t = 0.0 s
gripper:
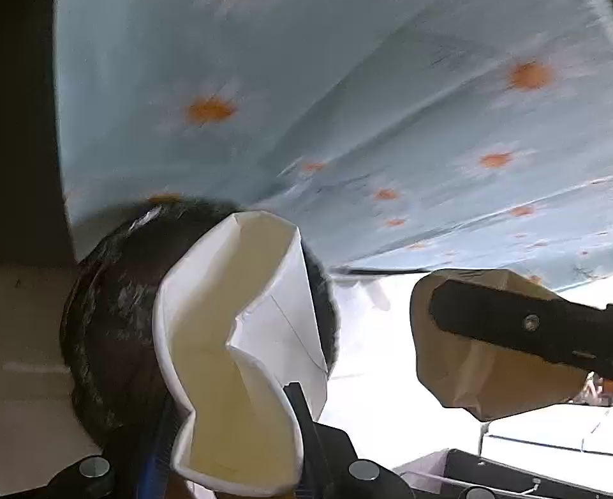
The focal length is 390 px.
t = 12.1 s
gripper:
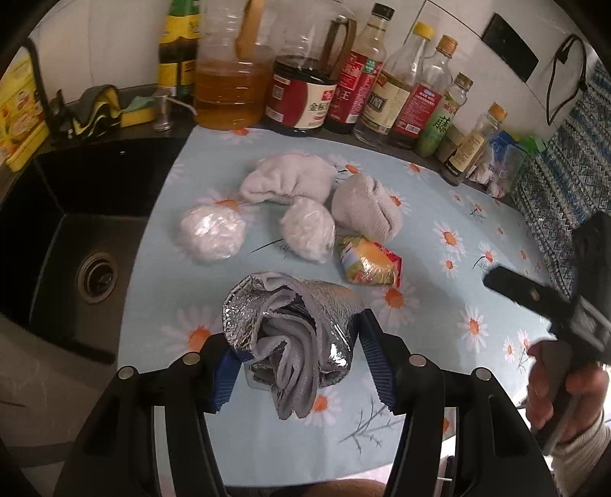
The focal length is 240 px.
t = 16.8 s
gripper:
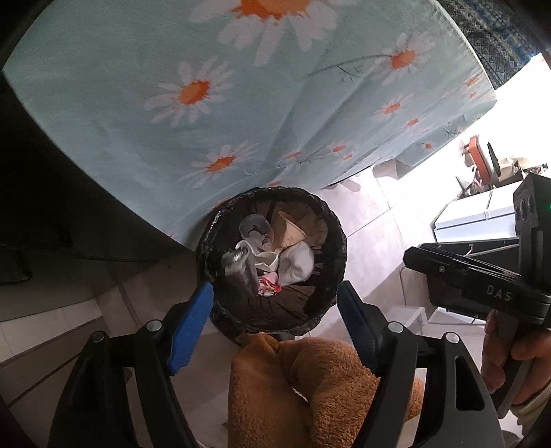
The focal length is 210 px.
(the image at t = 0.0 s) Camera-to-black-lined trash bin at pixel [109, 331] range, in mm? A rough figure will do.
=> 326 mm
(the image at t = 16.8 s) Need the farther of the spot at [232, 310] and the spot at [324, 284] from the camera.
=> the spot at [324, 284]
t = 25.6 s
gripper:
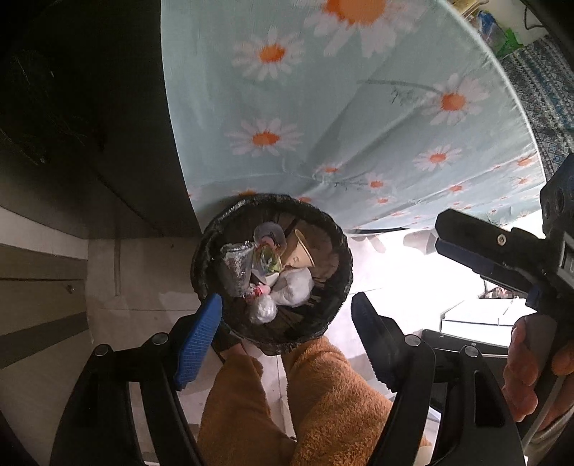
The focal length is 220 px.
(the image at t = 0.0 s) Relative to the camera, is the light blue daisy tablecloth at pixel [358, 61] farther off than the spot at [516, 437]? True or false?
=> false
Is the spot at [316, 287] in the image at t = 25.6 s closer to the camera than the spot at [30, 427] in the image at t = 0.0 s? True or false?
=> true
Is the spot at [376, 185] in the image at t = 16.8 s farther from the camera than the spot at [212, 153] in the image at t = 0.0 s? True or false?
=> true
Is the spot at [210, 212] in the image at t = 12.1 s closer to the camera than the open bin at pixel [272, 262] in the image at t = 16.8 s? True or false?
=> true
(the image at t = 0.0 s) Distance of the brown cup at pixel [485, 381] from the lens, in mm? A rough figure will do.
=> 126 mm
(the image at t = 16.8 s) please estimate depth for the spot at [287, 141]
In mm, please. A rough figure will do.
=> 179 mm
